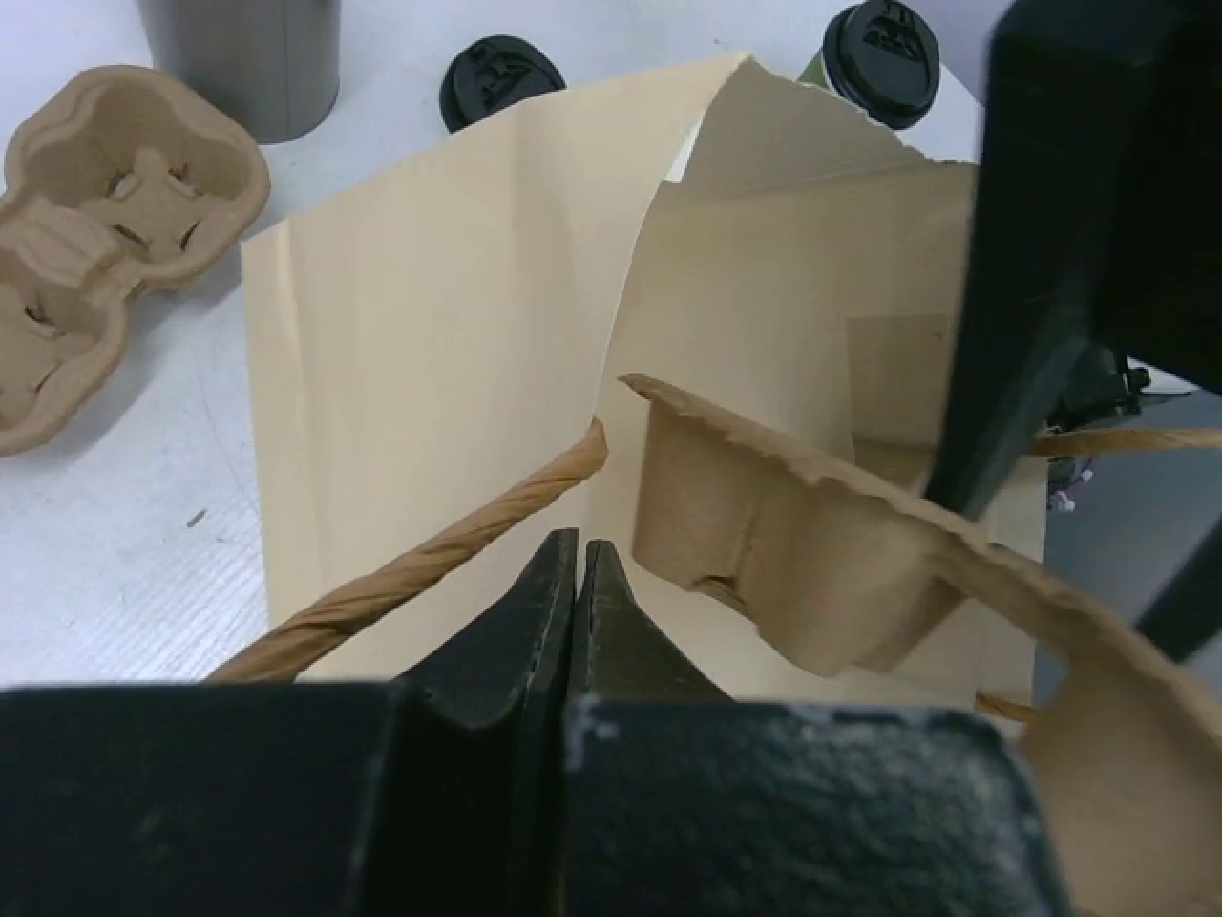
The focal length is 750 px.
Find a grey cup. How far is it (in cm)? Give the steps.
Position in the image: (245, 58)
Opposite edges: (170, 72), (338, 72)
Apparent span = 338 - 170 = 168 px
Actual span ≈ 9.0 cm
Depth = focal length × actual span / apparent span = 750 × 9.0 / 168 = 40.2 cm
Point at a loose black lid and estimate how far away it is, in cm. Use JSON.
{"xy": [501, 81], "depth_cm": 50.0}
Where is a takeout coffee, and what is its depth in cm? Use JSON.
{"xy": [883, 48], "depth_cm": 49.9}
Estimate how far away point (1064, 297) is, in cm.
12.9
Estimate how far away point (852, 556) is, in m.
0.153
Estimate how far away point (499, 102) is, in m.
0.496
